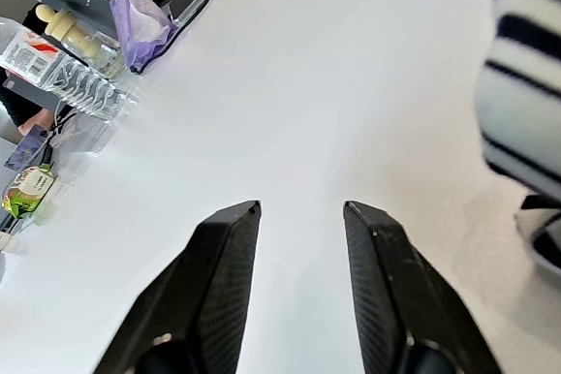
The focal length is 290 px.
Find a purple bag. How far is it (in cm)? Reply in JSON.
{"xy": [146, 30], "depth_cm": 50.8}
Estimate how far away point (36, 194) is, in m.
0.54
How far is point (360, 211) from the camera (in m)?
0.09
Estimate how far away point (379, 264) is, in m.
0.06
